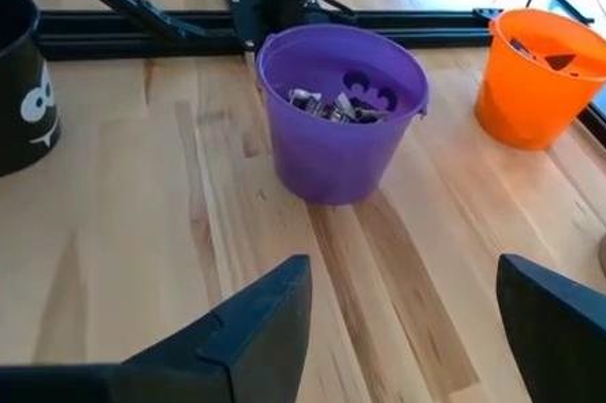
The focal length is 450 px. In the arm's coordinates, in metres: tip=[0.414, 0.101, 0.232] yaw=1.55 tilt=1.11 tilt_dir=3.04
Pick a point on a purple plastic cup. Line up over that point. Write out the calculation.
Purple plastic cup: at (328, 59)
Spot straight below the gripper: below the picture
Gap right in the picture ≈ -0.029 m
Gap up in the picture ≈ 0.341 m
Picture right, in the arm's axes = (cos(yaw), sin(yaw)) = (cos(1.55), sin(1.55)) = (0.021, 1.000)
Picture up, in the arm's axes = (-sin(yaw), cos(yaw)) = (-1.000, 0.021)
Move = gap right × picture right + gap up × picture up = -0.029 × (0.021, 1.000) + 0.341 × (-1.000, 0.021) = (-0.342, -0.022) m
Target = tip + move = (0.414, 0.101) + (-0.342, -0.022) = (0.072, 0.079) m
Distance to move = √((-0.342)² + (-0.022)²) = 0.343 m
Lined up to begin with (within 0.02 m)? 0.343 ≥ 0.02, so no
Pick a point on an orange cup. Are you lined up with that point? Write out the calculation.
Orange cup: at (532, 99)
Spot straight below the gripper: below the picture
Gap right in the picture ≈ 0.196 m
Gap up in the picture ≈ 0.349 m
Picture right, in the arm's axes = (cos(yaw), sin(yaw)) = (cos(1.55), sin(1.55)) = (0.021, 1.000)
Picture up, in the arm's axes = (-sin(yaw), cos(yaw)) = (-1.000, 0.021)
Move = gap right × picture right + gap up × picture up = 0.196 × (0.021, 1.000) + 0.349 × (-1.000, 0.021) = (-0.345, 0.203) m
Target = tip + move = (0.414, 0.101) + (-0.345, 0.203) = (0.069, 0.304) m
Distance to move = √((-0.345)² + 0.203²) = 0.400 m
Lined up (within 0.02 m)? 0.400 ≥ 0.02, so no
